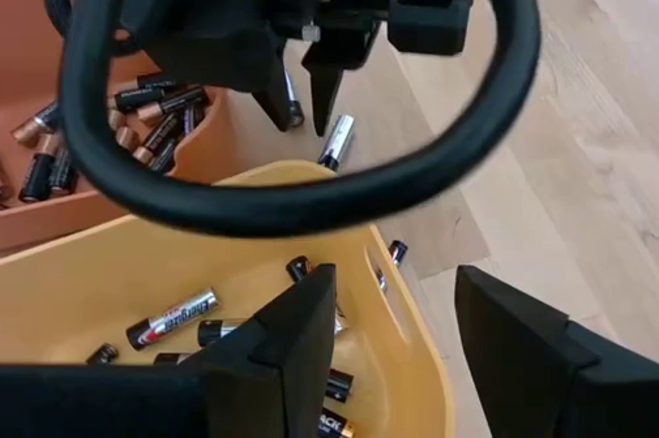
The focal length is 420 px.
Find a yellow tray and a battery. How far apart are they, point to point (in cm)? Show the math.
Yellow tray: pixel (50, 301), depth ≈ 20.2 cm
Battery: pixel (145, 333), depth ≈ 22.7 cm
Gap in the image plane ≈ 4.0 cm
Depth gap = 22.7 − 20.2 = 2.5 cm
Distance = √(gap in the image plane² + depth gap²) = √(4.0² + 2.5²) = 4.7 cm
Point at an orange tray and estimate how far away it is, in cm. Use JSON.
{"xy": [0, 42], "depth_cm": 27.6}
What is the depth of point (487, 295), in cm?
8.6
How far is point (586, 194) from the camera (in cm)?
27.5
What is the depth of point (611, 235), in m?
0.262
